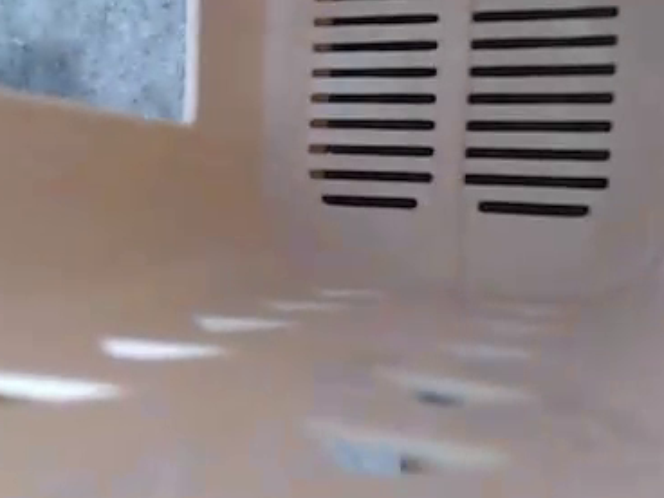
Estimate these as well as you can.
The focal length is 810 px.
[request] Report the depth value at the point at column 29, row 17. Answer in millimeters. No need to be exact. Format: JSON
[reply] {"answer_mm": 191}
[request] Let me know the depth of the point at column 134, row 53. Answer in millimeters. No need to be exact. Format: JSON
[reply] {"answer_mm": 181}
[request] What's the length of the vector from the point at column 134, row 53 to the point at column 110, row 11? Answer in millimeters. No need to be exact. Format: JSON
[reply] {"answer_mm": 11}
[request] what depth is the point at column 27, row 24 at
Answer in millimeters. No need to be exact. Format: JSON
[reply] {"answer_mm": 192}
